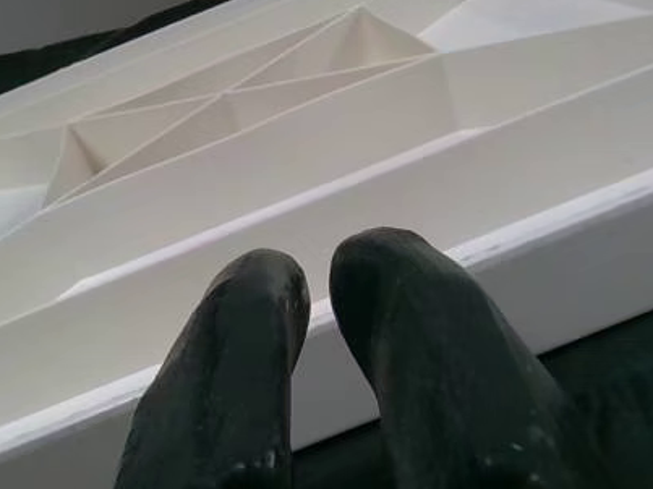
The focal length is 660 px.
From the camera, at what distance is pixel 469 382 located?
2.57 inches

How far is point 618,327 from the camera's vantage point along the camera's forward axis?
0.529ft

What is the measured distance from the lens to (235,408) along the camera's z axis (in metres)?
0.06

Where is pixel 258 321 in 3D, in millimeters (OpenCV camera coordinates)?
(-8, 8, 73)

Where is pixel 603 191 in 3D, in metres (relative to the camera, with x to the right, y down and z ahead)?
(0.058, -0.011, 0.143)

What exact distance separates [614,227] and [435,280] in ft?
0.26

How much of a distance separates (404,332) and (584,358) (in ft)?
0.31

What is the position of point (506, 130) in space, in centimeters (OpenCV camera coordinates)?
(4.0, -2.6, 15.0)

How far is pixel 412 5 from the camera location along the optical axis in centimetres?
34.3

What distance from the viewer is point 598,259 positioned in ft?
0.48

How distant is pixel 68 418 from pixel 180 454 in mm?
91

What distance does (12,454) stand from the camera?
0.456 feet

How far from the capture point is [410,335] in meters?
0.07

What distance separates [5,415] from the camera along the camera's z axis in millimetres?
147

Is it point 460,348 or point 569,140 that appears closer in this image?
point 460,348

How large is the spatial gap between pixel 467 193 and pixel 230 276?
0.257ft

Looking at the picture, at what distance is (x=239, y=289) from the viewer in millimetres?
80

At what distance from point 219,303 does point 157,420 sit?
17mm

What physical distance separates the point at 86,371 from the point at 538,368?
0.370 ft
